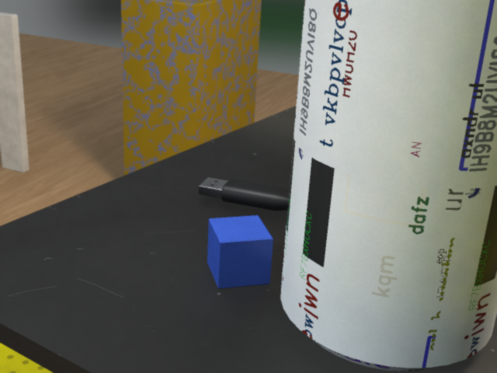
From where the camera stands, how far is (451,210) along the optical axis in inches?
7.35

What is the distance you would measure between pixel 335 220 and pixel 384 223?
0.049ft

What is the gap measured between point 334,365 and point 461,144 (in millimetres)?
82

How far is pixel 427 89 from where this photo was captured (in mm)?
174

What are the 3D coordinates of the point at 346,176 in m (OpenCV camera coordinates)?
(0.028, -0.003, 0.191)

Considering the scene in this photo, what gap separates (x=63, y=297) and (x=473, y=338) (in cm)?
13.9

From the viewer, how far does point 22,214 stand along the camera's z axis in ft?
8.478

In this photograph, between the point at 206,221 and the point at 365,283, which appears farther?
the point at 206,221

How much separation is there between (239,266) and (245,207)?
0.074 m

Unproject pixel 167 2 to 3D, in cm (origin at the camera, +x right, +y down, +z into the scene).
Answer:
(-29.5, -66.8, 248.4)

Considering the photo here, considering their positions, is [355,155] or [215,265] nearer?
[355,155]

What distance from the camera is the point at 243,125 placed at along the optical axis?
3.084m

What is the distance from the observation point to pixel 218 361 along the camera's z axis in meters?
0.214

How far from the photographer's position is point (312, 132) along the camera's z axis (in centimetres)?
19.9

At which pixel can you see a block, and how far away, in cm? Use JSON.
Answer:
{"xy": [239, 251], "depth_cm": 24.9}

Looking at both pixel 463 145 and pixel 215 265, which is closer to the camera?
pixel 463 145

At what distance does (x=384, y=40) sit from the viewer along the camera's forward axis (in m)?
0.173

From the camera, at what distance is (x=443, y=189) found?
0.184 m
